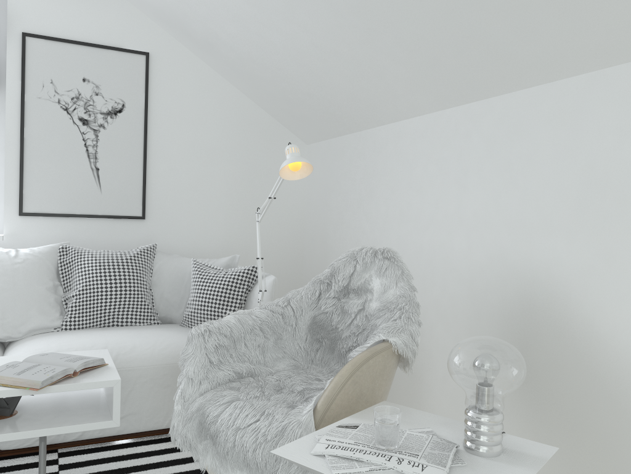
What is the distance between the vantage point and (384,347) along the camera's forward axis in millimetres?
1727

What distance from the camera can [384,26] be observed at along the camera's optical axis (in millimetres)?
2321

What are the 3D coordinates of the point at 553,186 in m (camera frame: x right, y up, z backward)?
(0.90, 0.19, -2.07)

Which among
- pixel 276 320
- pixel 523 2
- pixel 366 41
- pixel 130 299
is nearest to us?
pixel 523 2

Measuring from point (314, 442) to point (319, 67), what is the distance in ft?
6.93

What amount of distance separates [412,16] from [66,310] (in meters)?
2.24

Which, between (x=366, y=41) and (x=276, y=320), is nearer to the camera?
(x=276, y=320)

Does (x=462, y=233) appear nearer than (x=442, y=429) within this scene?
No

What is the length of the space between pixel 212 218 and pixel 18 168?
1209mm

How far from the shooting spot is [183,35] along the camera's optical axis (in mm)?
3478

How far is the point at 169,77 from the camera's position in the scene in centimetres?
359

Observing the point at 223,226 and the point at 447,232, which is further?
the point at 223,226

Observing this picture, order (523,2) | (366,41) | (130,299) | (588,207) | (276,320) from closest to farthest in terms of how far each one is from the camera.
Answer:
(523,2)
(588,207)
(276,320)
(366,41)
(130,299)

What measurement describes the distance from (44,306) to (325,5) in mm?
2018

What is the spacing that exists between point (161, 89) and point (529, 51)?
94.3 inches

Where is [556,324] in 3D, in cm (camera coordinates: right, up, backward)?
(90, -33, -205)

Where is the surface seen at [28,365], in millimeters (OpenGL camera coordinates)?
(-961, -428, -1830)

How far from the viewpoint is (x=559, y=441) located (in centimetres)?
203

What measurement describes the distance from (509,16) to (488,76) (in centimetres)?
36

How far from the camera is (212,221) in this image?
3752 mm

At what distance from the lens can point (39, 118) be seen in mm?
3257

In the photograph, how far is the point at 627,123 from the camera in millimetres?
1809

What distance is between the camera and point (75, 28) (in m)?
3.33
